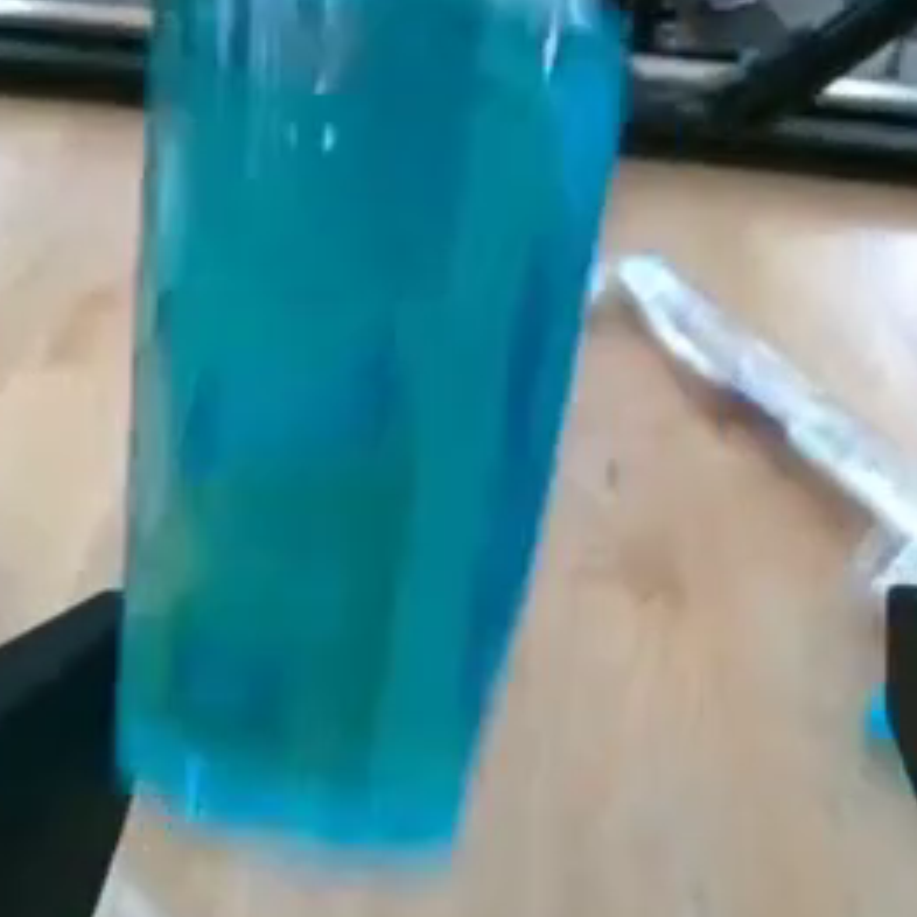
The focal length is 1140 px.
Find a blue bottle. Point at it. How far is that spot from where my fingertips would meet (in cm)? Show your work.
Where the fingertips would meet: pixel (510, 626), depth ≈ 11.0 cm
Blue bottle: pixel (362, 351), depth ≈ 7.4 cm
Ahead = object depth - fingertip depth = 7.4 - 11.0 = -3.6 cm
Right of the fingertips ≈ -1.3 cm
Down from the fingertips ≈ -2.4 cm
Straight-line distance = √(ahead² + right² + down²) = √((-3.6)² + (-1.3)² + (-2.4)²) = 4.5 cm
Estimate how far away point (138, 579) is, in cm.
8.6
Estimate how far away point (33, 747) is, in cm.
8.1
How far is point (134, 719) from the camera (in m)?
0.090
